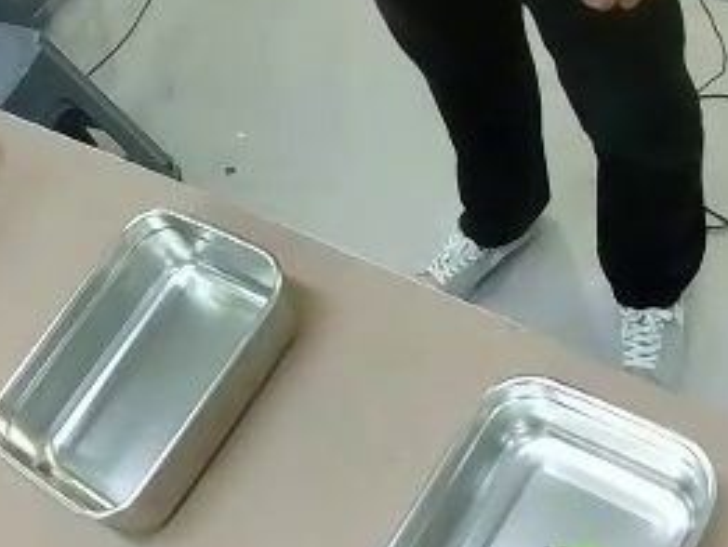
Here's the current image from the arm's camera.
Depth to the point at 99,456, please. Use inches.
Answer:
24 in
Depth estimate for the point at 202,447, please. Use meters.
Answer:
0.55 m
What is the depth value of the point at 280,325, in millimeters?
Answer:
573 mm
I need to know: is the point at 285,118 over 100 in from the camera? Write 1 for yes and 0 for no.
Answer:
0
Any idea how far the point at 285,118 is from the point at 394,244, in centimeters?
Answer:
39 cm
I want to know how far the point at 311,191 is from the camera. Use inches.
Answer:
72 in
